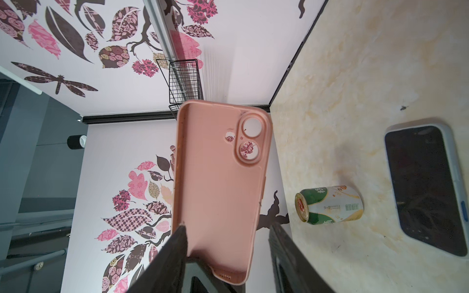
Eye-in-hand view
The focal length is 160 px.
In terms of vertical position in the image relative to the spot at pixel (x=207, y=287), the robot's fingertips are further up.
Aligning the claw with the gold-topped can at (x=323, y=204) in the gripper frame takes 7.3 inches to the right and 6.3 inches down.
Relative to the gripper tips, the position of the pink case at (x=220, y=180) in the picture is higher.
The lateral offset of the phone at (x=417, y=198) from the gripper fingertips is 10.4 inches to the right.
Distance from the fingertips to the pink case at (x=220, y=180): 1.8 inches.
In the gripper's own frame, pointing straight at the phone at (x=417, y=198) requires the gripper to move down.
